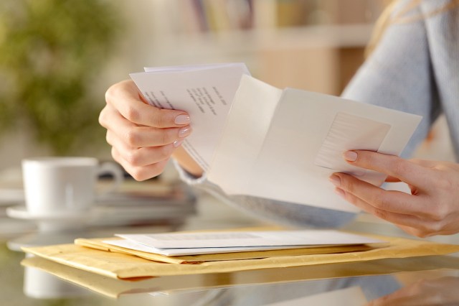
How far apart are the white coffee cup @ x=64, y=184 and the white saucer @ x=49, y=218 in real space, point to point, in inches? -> 1.9 inches
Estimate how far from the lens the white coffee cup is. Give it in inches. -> 45.6 inches
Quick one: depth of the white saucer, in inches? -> 44.4 inches
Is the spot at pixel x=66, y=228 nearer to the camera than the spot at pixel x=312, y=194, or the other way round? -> the spot at pixel x=312, y=194
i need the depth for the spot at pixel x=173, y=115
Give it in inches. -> 36.0 inches
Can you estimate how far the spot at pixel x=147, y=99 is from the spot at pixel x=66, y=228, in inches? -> 10.9 inches
